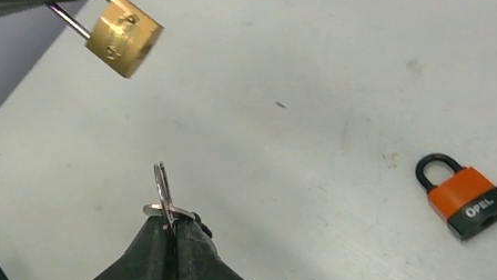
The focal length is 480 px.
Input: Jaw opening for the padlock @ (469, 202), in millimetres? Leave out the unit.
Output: 43
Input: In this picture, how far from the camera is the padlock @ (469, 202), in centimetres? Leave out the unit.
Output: 35.8
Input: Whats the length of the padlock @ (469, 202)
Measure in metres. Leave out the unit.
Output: 0.072
